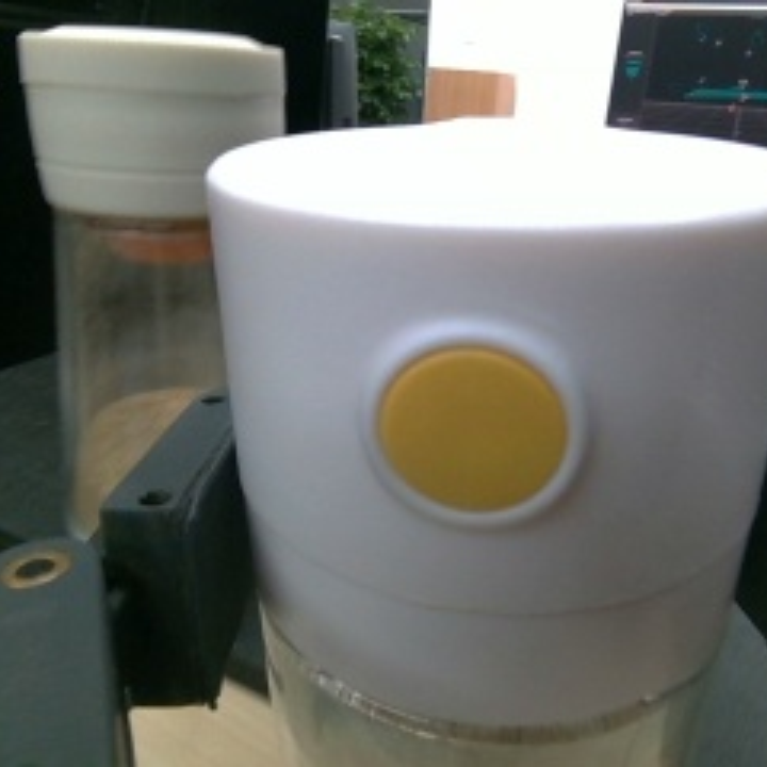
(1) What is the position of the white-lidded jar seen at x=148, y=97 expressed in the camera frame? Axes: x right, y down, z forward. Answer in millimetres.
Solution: (-51, -55, 132)
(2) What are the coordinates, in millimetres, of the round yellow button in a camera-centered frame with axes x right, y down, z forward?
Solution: (5, 3, 59)
